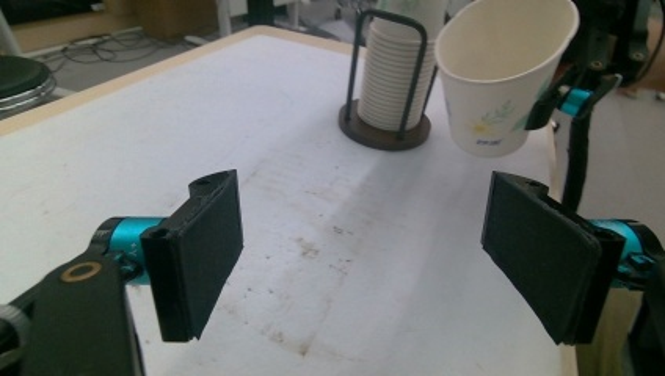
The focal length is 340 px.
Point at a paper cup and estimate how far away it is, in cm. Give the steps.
Position in the image: (504, 39)
Edges: (438, 39), (545, 88)
Apparent span = sqrt((545 - 438)^2 + (88 - 39)^2) = 118 px
Physical span ≈ 6.8 cm
Distance from the camera = focal length * physical span / apparent span = 340 * 6.8 / 118 = 19.6 cm
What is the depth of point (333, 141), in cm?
37.1
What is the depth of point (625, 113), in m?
2.101
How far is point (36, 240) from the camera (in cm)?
24.3
